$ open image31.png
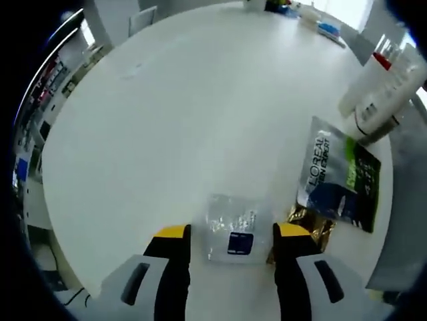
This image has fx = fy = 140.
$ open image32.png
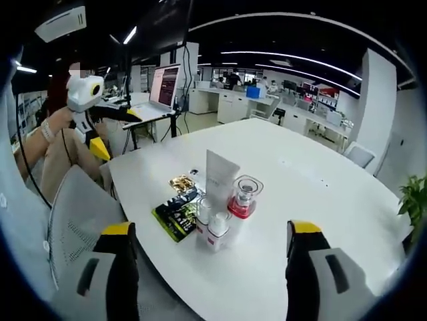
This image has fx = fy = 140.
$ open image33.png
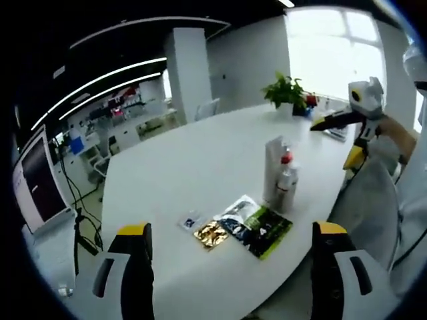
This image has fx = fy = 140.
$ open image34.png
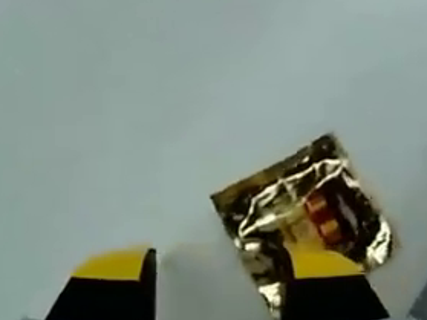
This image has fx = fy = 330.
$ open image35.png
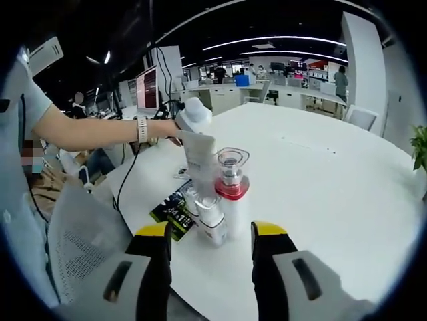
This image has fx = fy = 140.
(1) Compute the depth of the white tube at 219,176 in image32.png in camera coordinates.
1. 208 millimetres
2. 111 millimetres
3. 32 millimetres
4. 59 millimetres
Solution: 1
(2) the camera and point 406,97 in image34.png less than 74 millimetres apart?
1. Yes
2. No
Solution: 2
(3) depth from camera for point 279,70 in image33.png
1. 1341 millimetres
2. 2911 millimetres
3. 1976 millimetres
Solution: 3
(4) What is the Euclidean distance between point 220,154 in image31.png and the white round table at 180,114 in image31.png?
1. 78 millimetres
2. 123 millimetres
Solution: 1
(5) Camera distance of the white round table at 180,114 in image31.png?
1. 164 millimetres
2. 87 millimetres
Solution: 1
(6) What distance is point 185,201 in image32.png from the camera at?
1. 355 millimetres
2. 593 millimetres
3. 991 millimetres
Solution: 1
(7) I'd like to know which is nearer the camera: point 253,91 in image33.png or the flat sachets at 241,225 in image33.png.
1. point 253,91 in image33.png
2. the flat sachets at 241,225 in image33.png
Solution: 2
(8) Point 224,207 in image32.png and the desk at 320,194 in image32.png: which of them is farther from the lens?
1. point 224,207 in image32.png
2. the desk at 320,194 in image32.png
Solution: 2
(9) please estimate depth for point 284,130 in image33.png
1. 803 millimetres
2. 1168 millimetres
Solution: 1
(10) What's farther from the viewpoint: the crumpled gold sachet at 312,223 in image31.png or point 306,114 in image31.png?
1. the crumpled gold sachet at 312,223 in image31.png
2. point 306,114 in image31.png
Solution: 2
